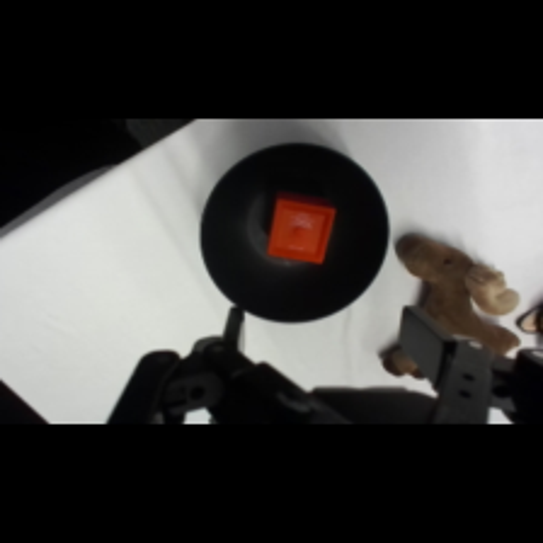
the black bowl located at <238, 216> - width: 6.8 inches
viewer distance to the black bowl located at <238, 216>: 12.5 inches
